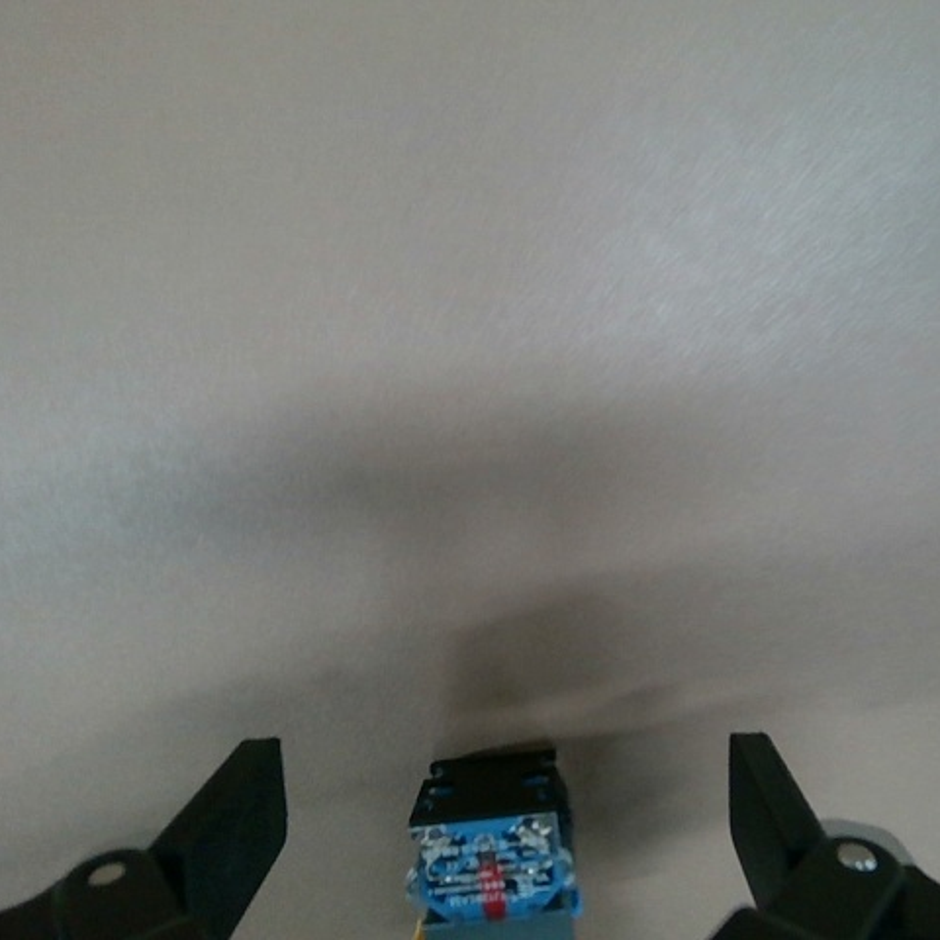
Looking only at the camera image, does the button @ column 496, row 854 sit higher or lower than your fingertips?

lower

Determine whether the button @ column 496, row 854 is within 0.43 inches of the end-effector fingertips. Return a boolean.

false

